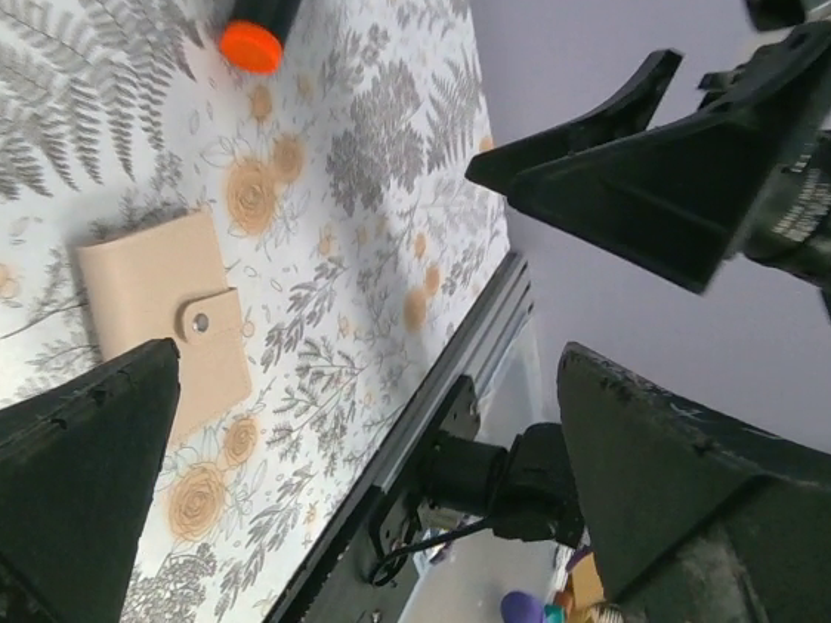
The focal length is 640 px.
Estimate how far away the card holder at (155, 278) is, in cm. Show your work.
Actual size ≈ 10.2 cm
Edge pixels: (141, 231), (200, 425)
Apparent size = √((200 − 141)² + (425 − 231)²) = 203 px
Depth = focal length × actual size ÷ apparent size = 640 × 10.2 ÷ 203 = 32.2 cm
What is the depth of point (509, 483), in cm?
49.6
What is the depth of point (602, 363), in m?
0.123
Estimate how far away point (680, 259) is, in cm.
23.6
